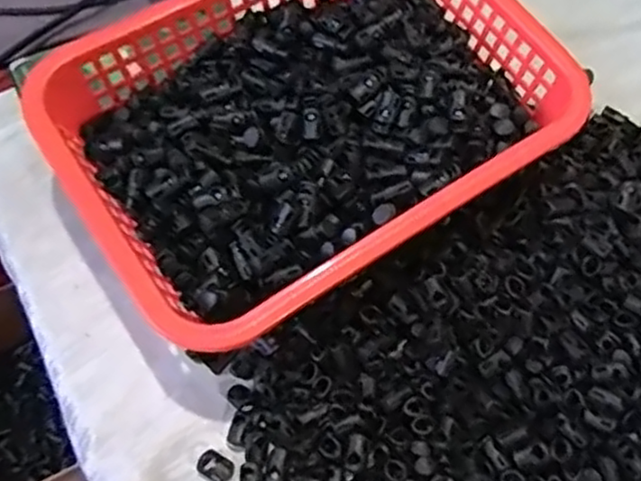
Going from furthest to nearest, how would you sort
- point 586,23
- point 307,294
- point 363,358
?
point 586,23 > point 363,358 > point 307,294

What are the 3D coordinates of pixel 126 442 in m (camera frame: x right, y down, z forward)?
(-0.110, 0.117, 0.406)

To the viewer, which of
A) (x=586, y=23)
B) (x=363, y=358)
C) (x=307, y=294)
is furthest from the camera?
(x=586, y=23)

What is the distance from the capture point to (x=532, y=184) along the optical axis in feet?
1.408

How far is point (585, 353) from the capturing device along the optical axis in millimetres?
384

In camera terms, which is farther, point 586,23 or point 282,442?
point 586,23

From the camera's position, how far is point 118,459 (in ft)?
1.326

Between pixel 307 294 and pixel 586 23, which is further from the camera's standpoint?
pixel 586 23

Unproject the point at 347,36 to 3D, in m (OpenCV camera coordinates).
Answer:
(0.020, -0.133, 0.450)

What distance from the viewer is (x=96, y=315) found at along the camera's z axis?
0.445m

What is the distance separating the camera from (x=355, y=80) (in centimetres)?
44.6

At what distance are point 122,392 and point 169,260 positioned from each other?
0.091 meters

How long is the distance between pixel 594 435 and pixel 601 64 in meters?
0.291

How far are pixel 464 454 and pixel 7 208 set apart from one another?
1.098ft

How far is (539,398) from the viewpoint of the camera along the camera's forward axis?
37.8 cm

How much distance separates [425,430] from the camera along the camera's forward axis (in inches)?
15.21

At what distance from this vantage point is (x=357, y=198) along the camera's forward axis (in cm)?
41.1

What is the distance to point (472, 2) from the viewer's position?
46.8 cm

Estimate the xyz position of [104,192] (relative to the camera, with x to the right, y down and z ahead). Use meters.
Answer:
(-0.123, -0.027, 0.412)

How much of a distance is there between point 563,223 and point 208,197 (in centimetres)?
21.6

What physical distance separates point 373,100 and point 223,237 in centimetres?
13.4

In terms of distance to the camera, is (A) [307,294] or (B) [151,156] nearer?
(A) [307,294]

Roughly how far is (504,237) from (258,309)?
0.553ft
